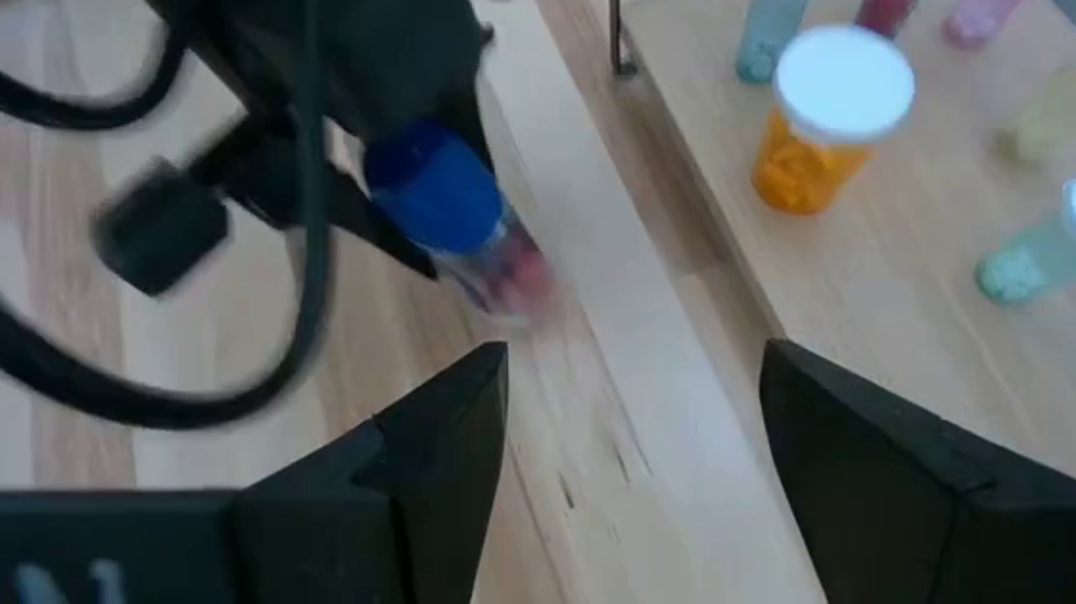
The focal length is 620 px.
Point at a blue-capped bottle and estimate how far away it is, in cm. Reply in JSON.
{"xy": [428, 179], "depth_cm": 22.0}
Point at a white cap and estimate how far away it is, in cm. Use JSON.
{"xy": [846, 85], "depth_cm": 20.8}
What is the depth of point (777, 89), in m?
0.212
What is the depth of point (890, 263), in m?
0.252
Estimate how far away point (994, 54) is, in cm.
29.1
